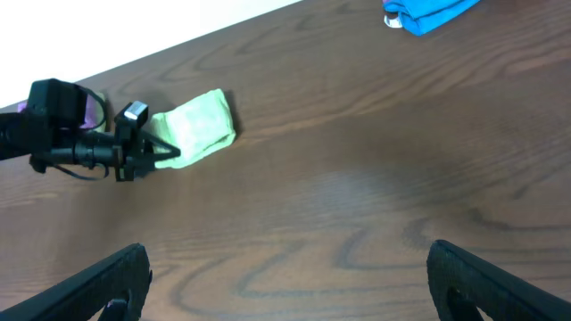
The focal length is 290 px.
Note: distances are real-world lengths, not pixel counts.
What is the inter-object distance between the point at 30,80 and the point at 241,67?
0.625 meters

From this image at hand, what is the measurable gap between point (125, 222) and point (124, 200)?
1.76 inches

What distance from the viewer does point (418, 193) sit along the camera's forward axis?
1.231 feet

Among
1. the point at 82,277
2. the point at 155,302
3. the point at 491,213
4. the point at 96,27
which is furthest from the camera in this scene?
the point at 96,27

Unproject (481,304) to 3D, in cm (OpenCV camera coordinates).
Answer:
(4.7, 3.4, 6.7)

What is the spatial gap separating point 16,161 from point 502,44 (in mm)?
1004

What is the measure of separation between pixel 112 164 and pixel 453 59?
567 mm

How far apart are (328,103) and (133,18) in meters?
0.511

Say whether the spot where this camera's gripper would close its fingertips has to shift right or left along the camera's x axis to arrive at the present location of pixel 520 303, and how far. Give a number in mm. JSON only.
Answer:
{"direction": "right", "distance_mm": 49}

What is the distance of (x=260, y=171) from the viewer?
1.512 ft

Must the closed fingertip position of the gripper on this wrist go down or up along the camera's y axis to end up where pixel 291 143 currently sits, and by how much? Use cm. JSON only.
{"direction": "up", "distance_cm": 6.1}

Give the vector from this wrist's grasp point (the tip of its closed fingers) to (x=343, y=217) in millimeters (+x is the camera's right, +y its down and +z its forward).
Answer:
(82, 43, 294)

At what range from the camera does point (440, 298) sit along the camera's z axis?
0.084 metres

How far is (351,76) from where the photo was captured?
50.0 cm

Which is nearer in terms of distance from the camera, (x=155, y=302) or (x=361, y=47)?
(x=155, y=302)

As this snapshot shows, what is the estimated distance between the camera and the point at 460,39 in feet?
1.543

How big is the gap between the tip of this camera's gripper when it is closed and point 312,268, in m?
0.296

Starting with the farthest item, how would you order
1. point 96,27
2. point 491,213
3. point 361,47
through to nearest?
1. point 96,27
2. point 361,47
3. point 491,213

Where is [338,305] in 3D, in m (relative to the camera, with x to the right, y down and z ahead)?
(0.066, 0.173, 0.341)

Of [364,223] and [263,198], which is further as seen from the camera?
[263,198]

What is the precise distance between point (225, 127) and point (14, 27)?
58.6 centimetres

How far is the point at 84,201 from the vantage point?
21.42 inches

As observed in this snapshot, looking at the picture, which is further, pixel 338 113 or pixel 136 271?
pixel 338 113

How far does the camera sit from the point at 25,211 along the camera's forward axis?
1.895ft

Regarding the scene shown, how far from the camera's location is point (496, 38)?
452 mm

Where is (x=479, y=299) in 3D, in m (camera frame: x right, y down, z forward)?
(0.047, 0.033, 0.068)

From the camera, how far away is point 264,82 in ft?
1.816
